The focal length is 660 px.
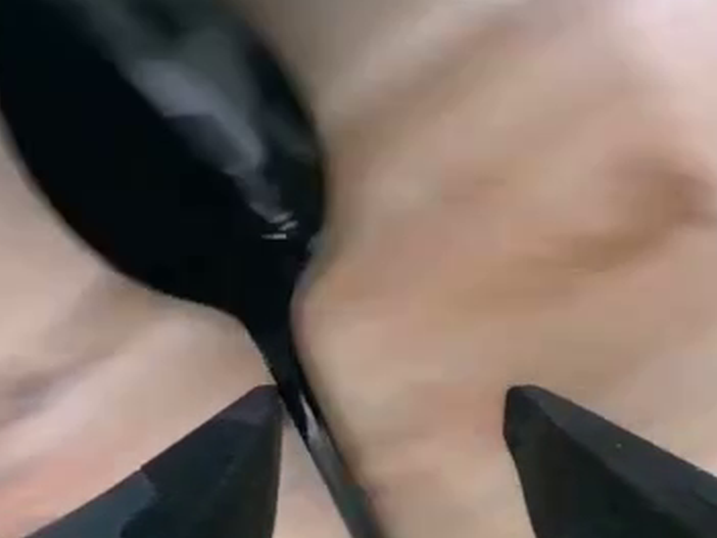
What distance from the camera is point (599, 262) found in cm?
11.3

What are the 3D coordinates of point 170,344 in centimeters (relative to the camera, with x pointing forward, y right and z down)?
(11.7, -3.4, 1.4)

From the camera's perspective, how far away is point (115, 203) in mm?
106

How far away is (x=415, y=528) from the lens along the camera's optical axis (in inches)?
5.14

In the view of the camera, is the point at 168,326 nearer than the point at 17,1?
No

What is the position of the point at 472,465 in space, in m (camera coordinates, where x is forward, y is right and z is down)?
(0.126, 0.022, 0.038)

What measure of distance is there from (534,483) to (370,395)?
0.036m

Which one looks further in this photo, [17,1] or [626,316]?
[626,316]

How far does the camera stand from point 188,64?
0.326 feet

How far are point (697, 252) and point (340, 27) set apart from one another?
7.0 centimetres

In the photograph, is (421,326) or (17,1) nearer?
(17,1)

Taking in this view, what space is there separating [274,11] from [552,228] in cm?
5.6

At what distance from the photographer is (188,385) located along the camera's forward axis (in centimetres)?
12.0

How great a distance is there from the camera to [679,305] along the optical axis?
116 millimetres

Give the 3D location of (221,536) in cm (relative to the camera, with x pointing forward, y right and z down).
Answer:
(6.6, -1.4, 2.7)

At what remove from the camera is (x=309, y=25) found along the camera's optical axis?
101mm

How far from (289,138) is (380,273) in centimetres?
2.7

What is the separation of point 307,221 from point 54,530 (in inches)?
2.45

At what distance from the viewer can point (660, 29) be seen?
0.102 meters

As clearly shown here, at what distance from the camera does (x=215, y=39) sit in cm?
9.9

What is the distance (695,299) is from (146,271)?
0.095 metres
